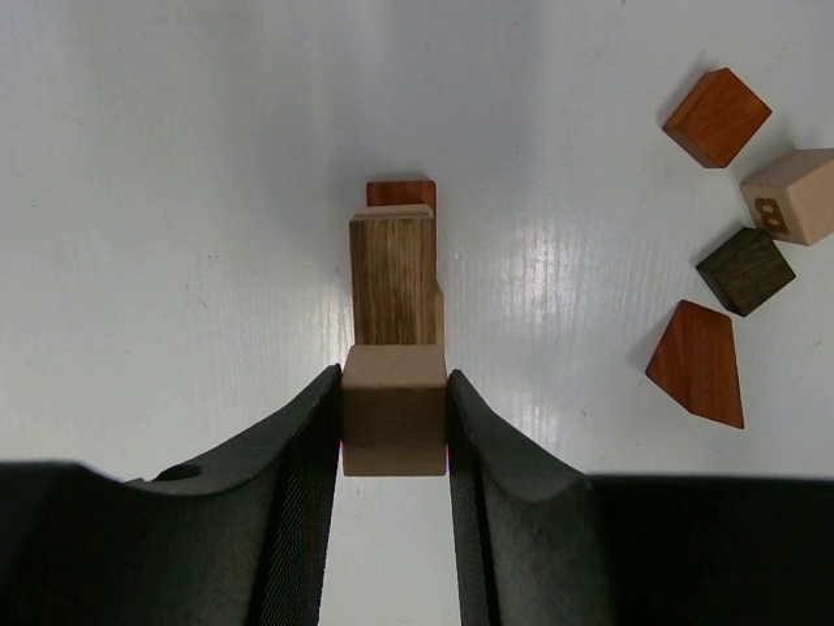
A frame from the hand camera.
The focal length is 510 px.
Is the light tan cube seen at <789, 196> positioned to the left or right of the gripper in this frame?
right
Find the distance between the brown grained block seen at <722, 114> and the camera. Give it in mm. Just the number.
212
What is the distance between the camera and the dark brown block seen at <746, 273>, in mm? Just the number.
232
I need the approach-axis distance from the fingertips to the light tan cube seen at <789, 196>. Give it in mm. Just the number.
91
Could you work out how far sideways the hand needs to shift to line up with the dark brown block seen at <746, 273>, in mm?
right 157
